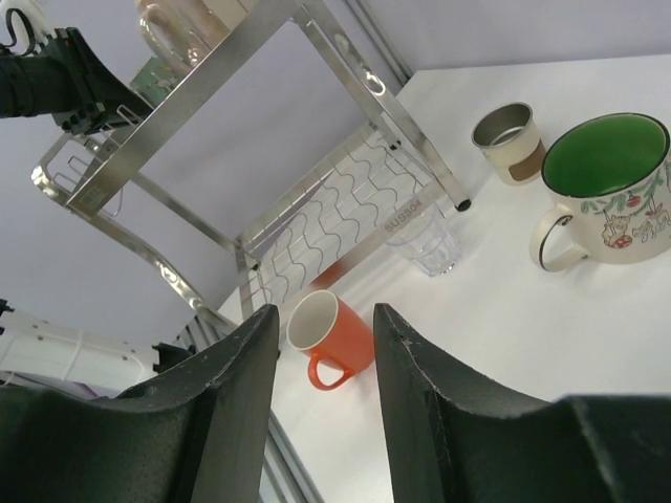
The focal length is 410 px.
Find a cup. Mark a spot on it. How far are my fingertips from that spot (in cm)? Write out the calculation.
Where the fingertips would meet: at (325, 310), depth ≈ 14.9 cm
Cup: at (606, 170), depth ≈ 42.8 cm
Ahead = object depth - fingertip depth = 42.8 - 14.9 = 27.9 cm
Right of the fingertips ≈ 29.0 cm
Down from the fingertips ≈ -11.0 cm
Total distance = √(ahead² + right² + down²) = √(27.9² + 29.0² + (-11.0)²) = 41.7 cm
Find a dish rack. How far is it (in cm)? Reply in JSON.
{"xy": [385, 173], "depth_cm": 69.1}
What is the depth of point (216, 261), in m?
0.914
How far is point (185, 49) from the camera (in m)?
0.498
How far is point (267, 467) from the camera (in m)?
0.547
